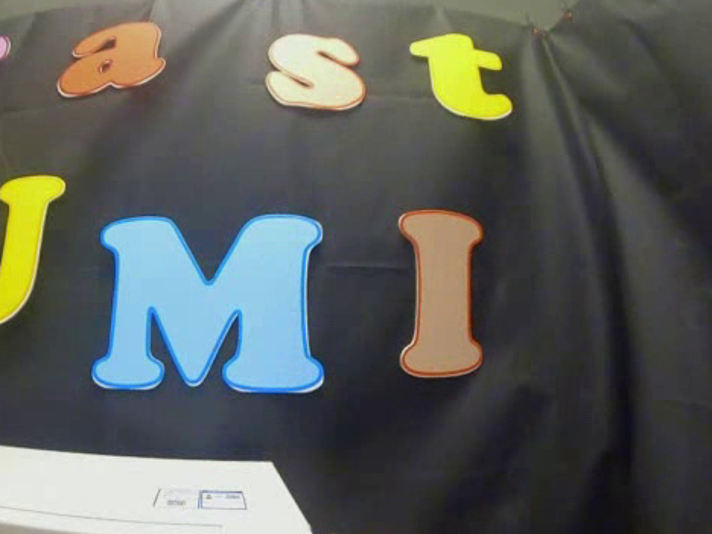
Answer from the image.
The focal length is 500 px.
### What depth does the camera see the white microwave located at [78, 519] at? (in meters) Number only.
0.271

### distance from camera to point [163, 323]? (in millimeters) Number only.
674

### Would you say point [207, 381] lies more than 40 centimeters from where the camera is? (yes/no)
Yes.

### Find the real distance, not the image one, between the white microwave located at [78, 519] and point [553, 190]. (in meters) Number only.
0.884

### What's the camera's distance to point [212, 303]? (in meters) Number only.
0.696

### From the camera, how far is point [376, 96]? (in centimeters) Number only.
88.1

